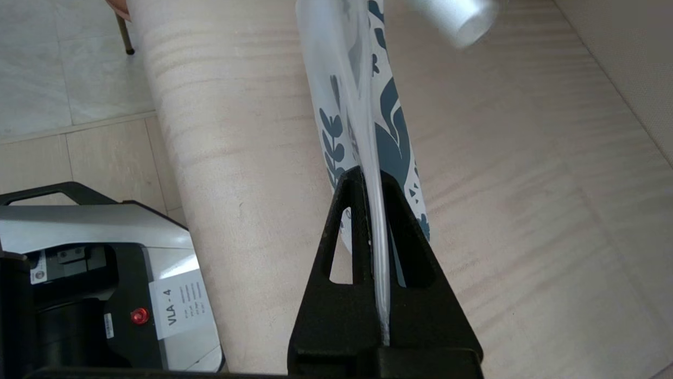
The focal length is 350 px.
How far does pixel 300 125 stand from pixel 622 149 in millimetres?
241

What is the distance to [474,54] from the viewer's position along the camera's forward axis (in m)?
0.28

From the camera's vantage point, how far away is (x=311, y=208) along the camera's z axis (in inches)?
7.93

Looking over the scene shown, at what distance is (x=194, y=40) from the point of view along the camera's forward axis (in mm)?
233

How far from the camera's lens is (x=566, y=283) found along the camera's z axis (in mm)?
207

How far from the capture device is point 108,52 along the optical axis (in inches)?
43.75

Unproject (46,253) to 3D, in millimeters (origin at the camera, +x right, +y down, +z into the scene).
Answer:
(-547, 121, 652)

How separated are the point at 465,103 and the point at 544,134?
0.204 feet

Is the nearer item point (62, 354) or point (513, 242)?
point (513, 242)

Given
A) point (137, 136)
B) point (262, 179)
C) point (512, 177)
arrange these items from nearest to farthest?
point (262, 179), point (512, 177), point (137, 136)

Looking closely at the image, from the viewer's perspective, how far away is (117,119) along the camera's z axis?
1.03m

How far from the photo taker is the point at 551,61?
288 mm

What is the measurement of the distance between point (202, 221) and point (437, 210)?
13.8cm

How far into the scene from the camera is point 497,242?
0.21 m

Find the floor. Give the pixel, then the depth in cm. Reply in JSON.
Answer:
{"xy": [52, 74], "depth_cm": 105.7}

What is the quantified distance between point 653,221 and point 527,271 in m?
0.11

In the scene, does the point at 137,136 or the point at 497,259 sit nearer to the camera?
the point at 497,259

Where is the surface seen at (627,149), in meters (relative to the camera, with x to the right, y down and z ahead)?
(0.220, -0.030, 0.261)
